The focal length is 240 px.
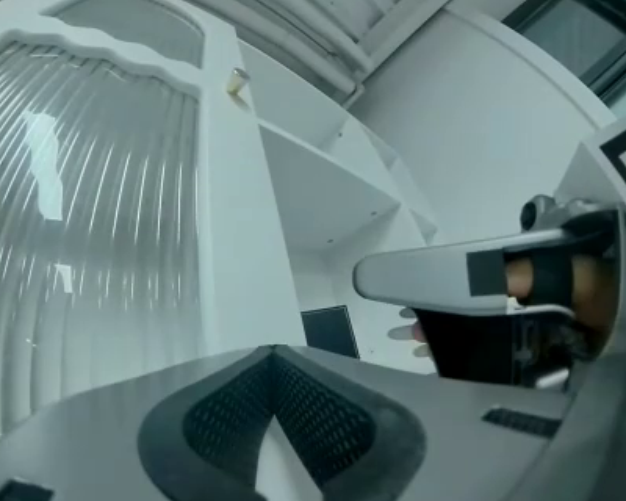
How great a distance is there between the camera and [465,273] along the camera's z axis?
0.319ft

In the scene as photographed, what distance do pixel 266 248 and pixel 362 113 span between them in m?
1.509

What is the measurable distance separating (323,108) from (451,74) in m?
0.946

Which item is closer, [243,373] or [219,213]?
[243,373]

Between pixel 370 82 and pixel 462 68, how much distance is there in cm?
57.7

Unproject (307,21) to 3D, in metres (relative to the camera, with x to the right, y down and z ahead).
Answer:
(0.021, -0.984, 0.764)

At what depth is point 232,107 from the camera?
0.182 m

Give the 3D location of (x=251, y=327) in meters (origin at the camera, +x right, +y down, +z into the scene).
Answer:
(-0.033, 0.043, 0.124)

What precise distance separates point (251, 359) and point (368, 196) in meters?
0.401

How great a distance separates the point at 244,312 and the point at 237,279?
0.062ft

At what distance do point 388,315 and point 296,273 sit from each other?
218 mm

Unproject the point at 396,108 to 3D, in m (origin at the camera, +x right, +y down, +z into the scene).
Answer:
(0.494, -0.776, 1.188)

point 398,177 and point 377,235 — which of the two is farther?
point 398,177

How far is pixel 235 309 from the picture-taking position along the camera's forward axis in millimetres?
122

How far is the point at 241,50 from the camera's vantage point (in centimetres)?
38.0

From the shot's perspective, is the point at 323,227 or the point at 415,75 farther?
the point at 415,75

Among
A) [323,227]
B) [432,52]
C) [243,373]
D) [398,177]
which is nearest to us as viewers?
[243,373]

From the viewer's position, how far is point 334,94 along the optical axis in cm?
117.5

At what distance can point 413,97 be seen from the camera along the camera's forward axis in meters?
1.116

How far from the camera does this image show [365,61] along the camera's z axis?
1.007 meters

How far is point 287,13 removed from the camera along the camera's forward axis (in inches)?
38.13

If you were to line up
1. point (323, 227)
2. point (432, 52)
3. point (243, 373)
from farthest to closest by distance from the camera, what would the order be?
point (432, 52) → point (323, 227) → point (243, 373)

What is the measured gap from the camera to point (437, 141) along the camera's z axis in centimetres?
103.6
